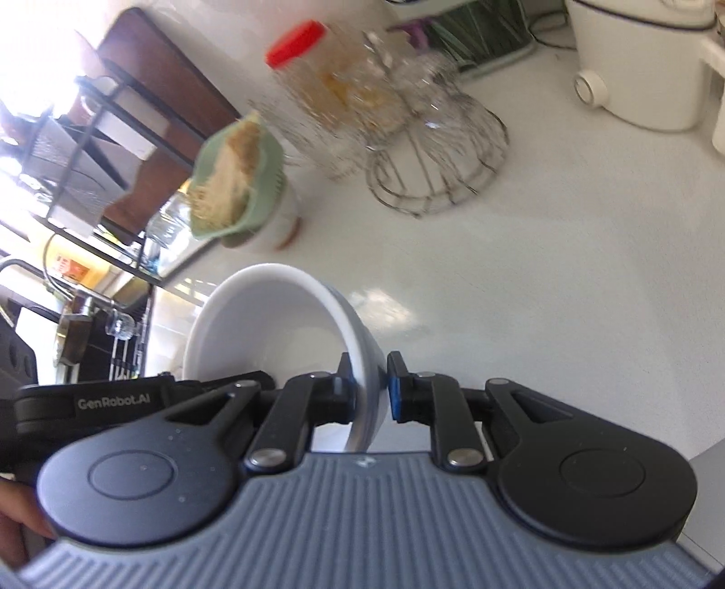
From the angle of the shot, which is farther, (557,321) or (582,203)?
(582,203)

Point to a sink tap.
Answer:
(68, 290)

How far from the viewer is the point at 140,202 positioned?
51.0 cm

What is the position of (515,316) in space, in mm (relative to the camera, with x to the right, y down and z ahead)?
(119, 32, 248)

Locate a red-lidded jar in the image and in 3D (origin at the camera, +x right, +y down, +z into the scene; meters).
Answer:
[298, 41], at (-0.087, -0.299, 0.339)

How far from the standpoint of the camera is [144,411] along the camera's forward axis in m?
0.116

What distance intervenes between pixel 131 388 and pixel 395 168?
1.141 feet

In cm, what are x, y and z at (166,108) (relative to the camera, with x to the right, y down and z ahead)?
(-29.3, -24.6, 37.7)

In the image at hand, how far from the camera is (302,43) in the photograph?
341 mm

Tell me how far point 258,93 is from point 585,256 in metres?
0.510

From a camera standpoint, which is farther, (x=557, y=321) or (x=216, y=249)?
(x=216, y=249)

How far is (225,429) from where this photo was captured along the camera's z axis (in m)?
0.065

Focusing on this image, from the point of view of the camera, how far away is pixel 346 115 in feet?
1.178

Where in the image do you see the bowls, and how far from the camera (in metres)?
[271, 326], 0.182 metres

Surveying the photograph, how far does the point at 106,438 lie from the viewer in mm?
50

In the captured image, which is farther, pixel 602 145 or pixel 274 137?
pixel 274 137

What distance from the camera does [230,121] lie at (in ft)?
1.416

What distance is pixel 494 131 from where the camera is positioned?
1.080 ft

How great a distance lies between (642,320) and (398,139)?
339 mm

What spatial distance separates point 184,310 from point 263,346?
0.411 meters
